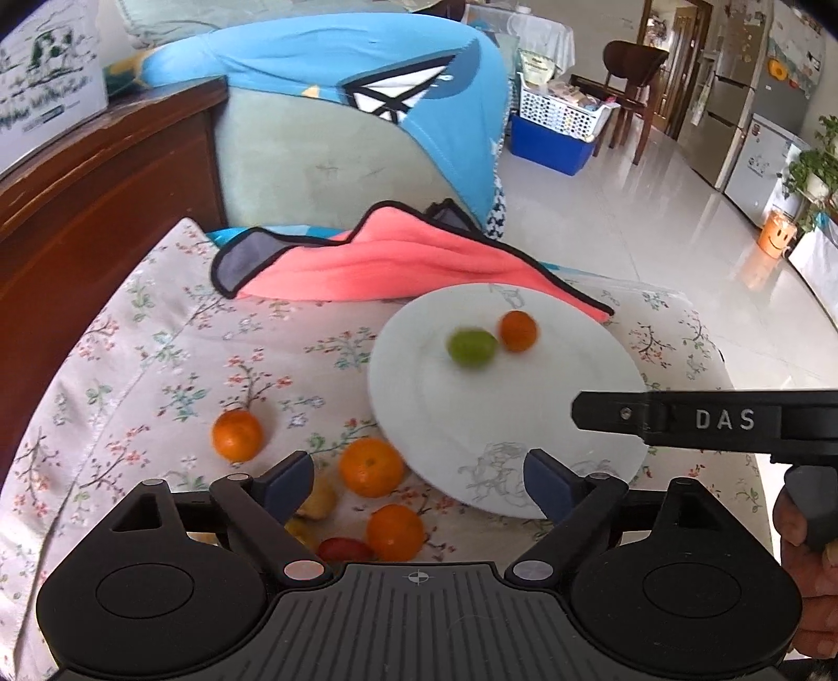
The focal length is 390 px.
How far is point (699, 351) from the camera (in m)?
0.33
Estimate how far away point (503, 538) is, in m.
0.20
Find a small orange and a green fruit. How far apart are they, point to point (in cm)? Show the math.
Small orange: at (394, 528), depth ≈ 17.8 cm
Green fruit: at (472, 348), depth ≈ 26.1 cm
Gap in the image plane ≈ 10.2 cm
Depth gap = 26.1 − 17.8 = 8.3 cm
Total distance = √(gap in the image plane² + depth gap²) = √(10.2² + 8.3²) = 13.2 cm
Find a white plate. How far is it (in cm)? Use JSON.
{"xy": [464, 429], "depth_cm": 24.2}
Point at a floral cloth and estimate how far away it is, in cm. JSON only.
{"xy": [170, 355], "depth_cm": 26.6}
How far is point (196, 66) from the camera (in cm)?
28.4
